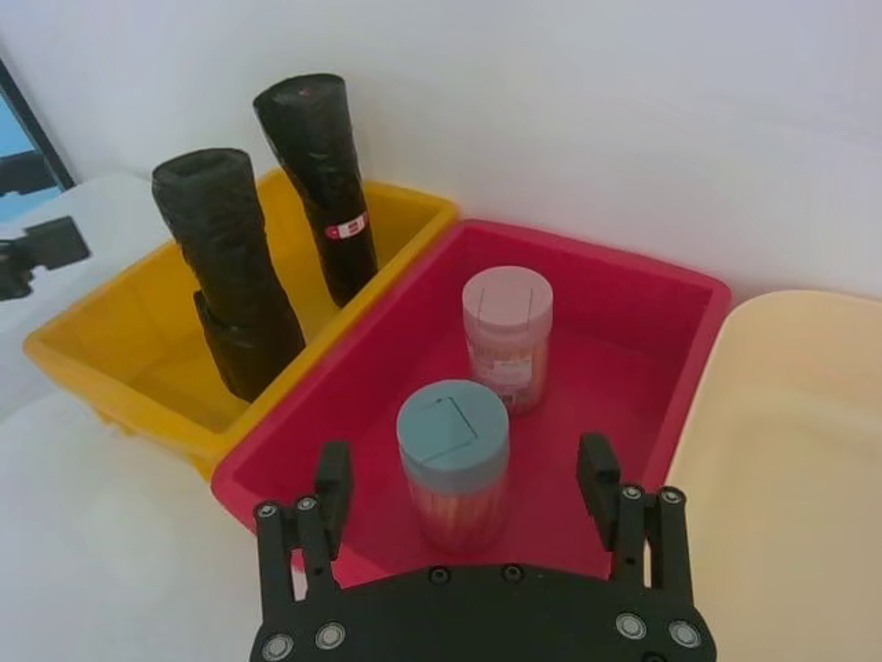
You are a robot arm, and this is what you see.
Measured along its longest side, the pink-lidded jar at (506, 331) is about 80 millimeters.
Relative to the camera, the blue-lidded jar at (454, 462) sits at a depth of 222 millimeters.
The z-distance from the camera to the taller slim black roll is 339 millimeters.
